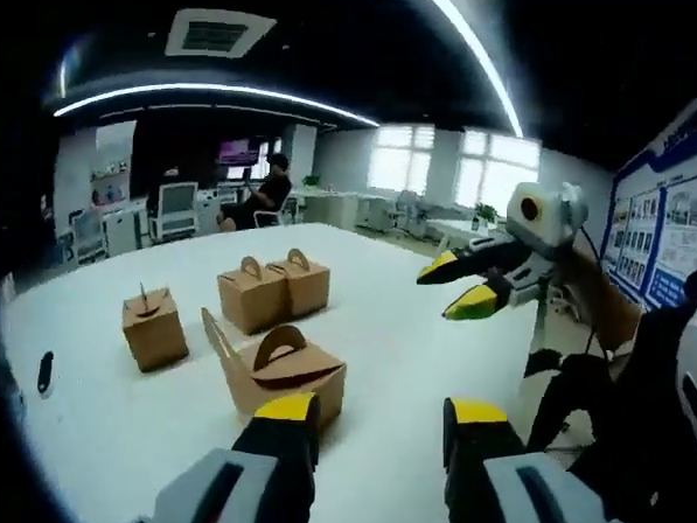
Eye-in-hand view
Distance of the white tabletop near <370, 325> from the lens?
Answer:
Looking through the camera, the white tabletop near <370, 325> is about 46.3 centimetres away.
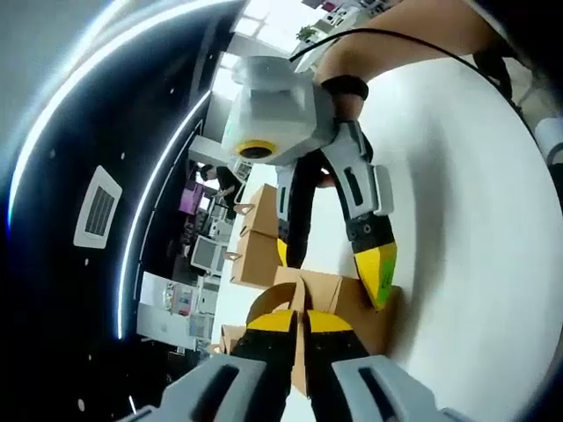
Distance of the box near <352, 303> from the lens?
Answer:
Looking through the camera, the box near <352, 303> is about 11.5 centimetres away.
